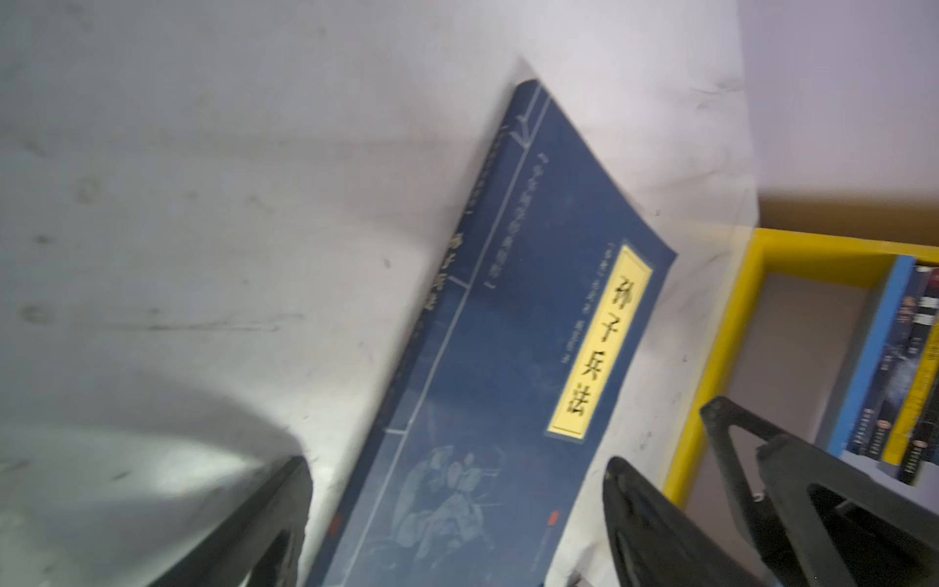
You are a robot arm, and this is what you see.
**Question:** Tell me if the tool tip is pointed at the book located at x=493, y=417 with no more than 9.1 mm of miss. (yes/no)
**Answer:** no

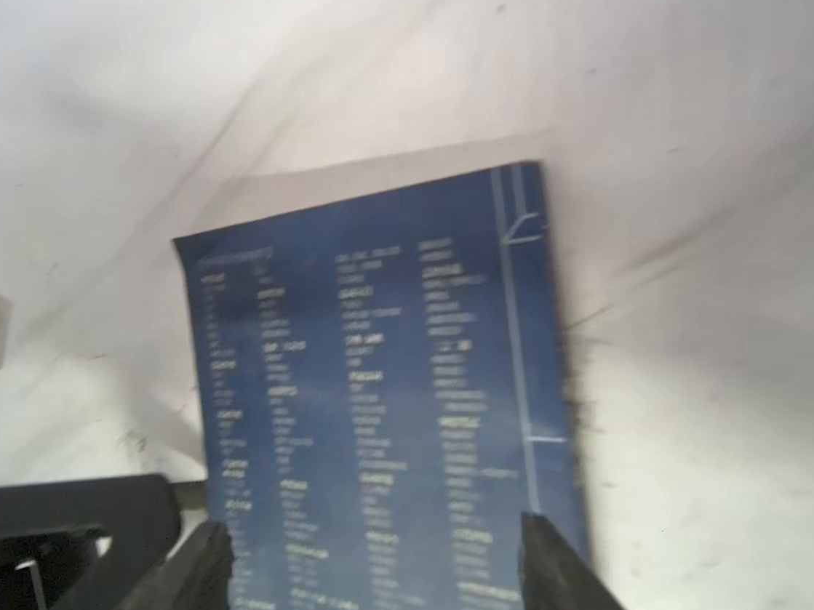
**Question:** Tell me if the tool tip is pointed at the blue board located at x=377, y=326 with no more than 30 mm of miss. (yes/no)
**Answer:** yes

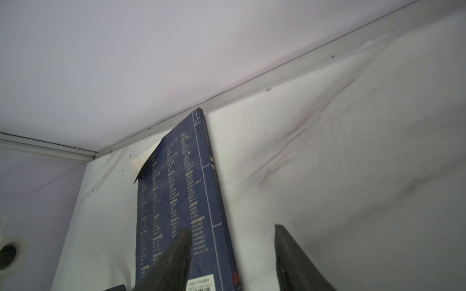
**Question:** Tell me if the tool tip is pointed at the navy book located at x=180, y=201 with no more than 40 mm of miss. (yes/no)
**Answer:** no

